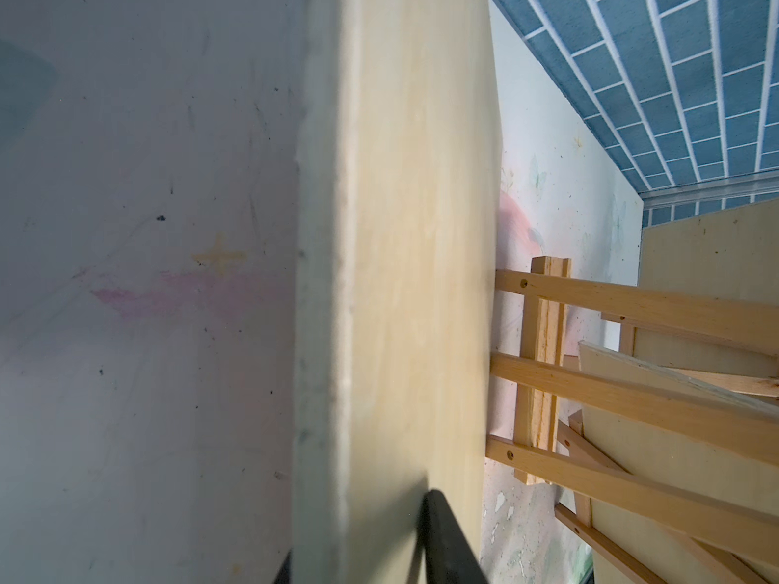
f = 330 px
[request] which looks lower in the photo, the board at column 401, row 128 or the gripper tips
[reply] The gripper tips
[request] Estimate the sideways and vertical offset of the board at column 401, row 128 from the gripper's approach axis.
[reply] Right 0.5 cm; up 8.9 cm
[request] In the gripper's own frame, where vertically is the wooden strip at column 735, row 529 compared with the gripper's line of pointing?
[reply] Down 10.0 cm
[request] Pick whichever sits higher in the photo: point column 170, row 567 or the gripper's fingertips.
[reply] The gripper's fingertips
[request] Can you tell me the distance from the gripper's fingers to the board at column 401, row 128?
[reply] 8.9 cm
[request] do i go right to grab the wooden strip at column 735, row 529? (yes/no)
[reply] Yes
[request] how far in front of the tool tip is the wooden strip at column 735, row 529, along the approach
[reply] 5.2 cm
